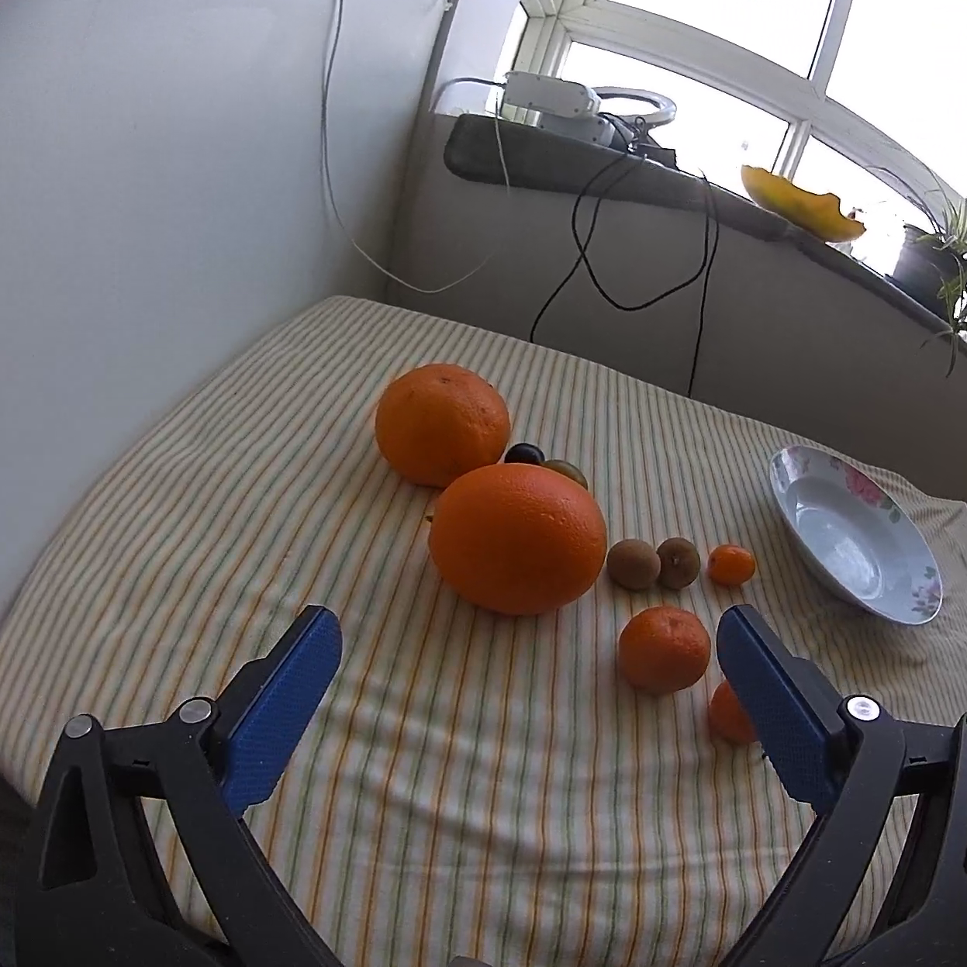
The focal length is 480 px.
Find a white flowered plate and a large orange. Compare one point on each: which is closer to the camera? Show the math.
White flowered plate: at (865, 548), depth ≈ 30.9 cm
Large orange: at (516, 538), depth ≈ 17.8 cm
Compare the depths: 17.8 < 30.9
Closer: large orange
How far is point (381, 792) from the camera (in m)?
0.131
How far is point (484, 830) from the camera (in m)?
0.129
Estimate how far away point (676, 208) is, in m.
0.474
